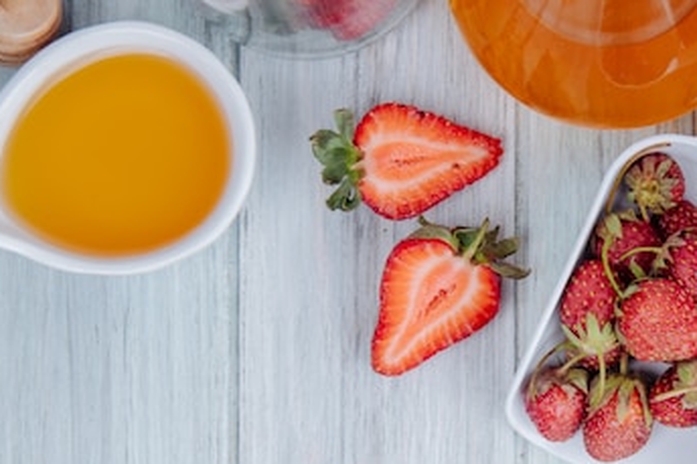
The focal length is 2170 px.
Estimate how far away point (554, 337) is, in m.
0.569
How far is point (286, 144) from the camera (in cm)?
57.8
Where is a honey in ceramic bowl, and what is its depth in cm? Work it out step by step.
Pixel: (118, 157)
Edge pixels: (3, 197), (223, 118)
Size in pixels = sqrt((223 - 3)^2 + (197 - 118)^2) = 234 px
Physical size ≈ 6.0 cm
Distance = focal length * physical size / size in pixels = 2170 * 6.0 / 234 = 55.6 cm
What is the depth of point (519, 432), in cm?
56.8
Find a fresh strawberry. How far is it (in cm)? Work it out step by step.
Pixel: (400, 159)
Edge pixels: (319, 161), (501, 155)
Size in pixels = sqrt((501 - 319)^2 + (161 - 155)^2) = 182 px
Physical size ≈ 4.7 cm
Distance = focal length * physical size / size in pixels = 2170 * 4.7 / 182 = 56.0 cm
